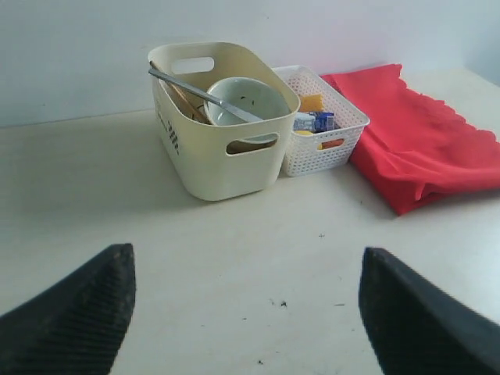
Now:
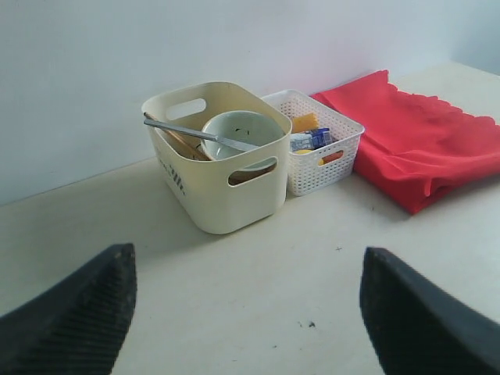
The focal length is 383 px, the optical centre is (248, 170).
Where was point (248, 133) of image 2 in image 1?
[253, 103]
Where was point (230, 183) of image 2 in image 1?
[227, 151]
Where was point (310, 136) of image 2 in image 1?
[313, 118]
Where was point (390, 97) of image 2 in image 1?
[398, 93]
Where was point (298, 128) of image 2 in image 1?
[302, 107]
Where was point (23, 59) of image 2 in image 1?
out of view
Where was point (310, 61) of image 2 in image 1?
[327, 40]
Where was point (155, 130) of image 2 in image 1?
[159, 81]
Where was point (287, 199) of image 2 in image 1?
[280, 178]
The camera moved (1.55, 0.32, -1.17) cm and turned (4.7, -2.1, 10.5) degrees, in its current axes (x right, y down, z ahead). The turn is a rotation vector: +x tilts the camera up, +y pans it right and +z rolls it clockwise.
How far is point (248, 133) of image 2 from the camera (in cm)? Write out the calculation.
Same point in image 1: (253, 103)
Lens distortion: small
Without the rotation = (253, 103) rotated by (-4.7, 2.1, -10.5) degrees = (258, 134)
Shift in x = 258 - 248 = 10 px
Pixels from centre = 258 - 248 = 10 px
Depth = (focal length * move right - pixels from centre * move ahead) / shift = (383 * 1.55 - 10 * (-1.17)) / 10 = (593.65 - (-11.7)) / 10 = 605.35 / 10 = 60.5 cm
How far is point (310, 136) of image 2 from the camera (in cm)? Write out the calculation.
Same point in image 1: (313, 118)
Lens distortion: small
Without the rotation = (313, 118) rotated by (-4.7, 2.1, -10.5) degrees = (319, 137)
Shift in x = 319 - 310 = 9 px, too small to triangulate
Estimated depth: about 68.6 cm
